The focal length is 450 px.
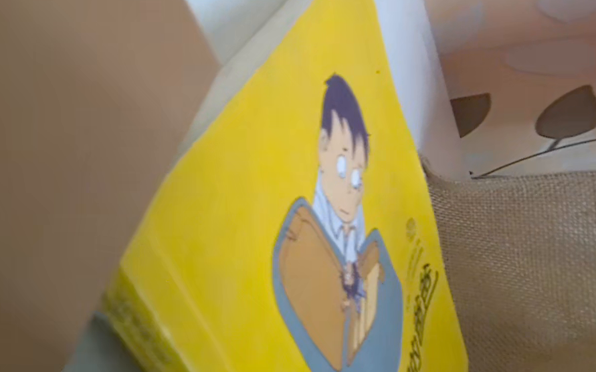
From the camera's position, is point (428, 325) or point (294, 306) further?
point (428, 325)

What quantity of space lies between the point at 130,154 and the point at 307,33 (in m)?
0.083

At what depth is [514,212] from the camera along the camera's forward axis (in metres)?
0.326

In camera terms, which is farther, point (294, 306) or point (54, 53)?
point (294, 306)

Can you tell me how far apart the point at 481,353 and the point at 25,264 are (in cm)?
30.7

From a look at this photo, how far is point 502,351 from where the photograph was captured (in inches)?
12.05

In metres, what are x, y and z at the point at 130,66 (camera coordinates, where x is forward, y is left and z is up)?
(0.064, 0.025, 0.017)

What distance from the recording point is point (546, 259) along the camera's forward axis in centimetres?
31.8

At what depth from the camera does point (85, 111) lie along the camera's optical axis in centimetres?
5.6

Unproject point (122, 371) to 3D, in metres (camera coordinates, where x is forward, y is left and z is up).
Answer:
(0.086, 0.036, -0.036)

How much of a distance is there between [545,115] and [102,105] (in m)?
0.563

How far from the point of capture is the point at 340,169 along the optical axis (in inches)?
5.72

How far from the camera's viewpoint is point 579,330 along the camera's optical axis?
0.306 metres

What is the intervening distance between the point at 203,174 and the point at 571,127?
56.4 centimetres

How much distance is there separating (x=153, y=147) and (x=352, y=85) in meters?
0.101

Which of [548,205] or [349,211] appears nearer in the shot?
[349,211]

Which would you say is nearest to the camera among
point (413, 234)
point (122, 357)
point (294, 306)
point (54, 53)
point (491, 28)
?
point (54, 53)

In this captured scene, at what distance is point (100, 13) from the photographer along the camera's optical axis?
0.059 meters

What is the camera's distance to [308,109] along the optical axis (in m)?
0.130

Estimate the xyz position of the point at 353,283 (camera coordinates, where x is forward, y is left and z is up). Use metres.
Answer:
(0.147, -0.015, -0.029)

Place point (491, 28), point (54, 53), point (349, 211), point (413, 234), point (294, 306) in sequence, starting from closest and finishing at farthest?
point (54, 53)
point (294, 306)
point (349, 211)
point (413, 234)
point (491, 28)

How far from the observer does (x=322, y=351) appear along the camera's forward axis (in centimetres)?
12.5

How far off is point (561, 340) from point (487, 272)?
0.162ft
